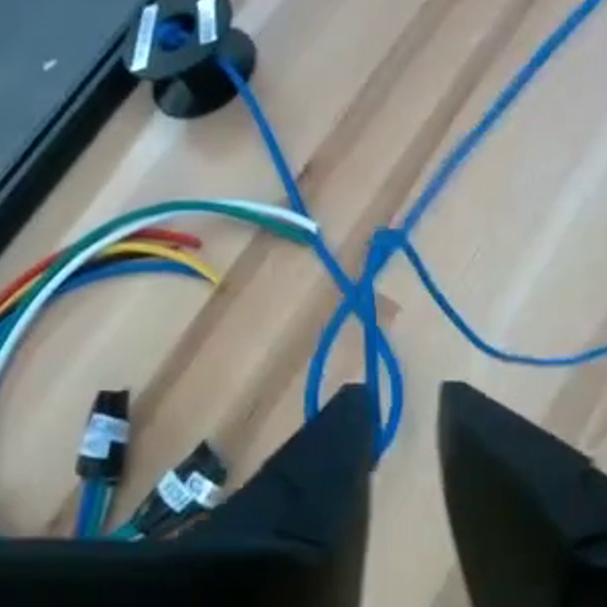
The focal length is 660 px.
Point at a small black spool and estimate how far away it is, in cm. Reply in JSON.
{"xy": [183, 39], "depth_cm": 35.7}
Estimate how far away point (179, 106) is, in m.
0.374
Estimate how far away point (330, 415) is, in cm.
9.1
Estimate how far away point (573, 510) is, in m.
0.063
